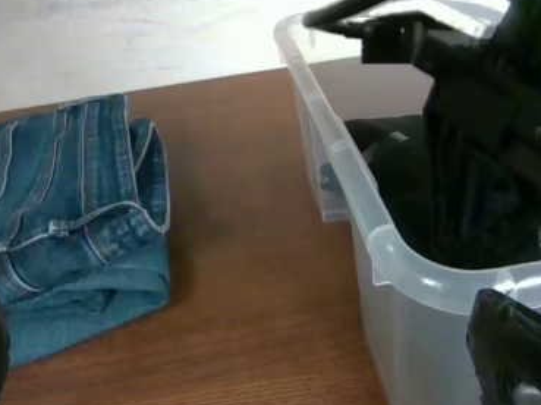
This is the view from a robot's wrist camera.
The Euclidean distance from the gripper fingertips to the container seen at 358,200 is 9.6cm.
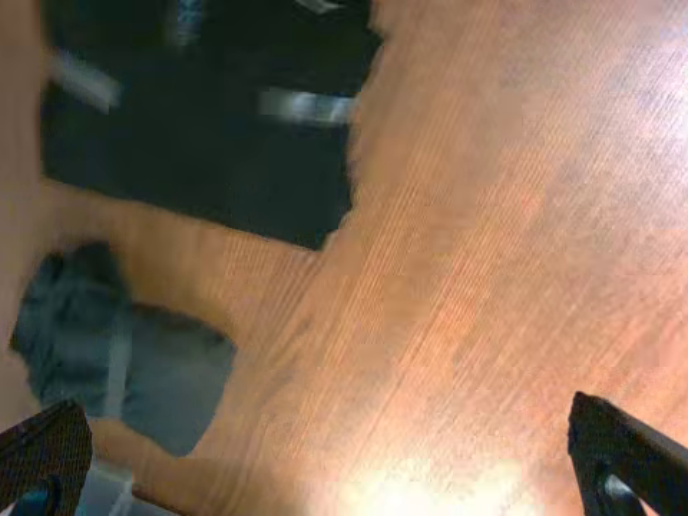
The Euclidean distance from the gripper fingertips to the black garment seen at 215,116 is 18.8cm.
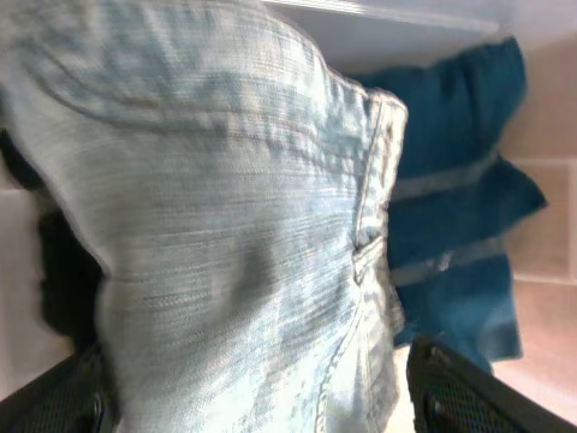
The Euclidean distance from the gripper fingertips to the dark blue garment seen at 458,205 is 21.5cm.
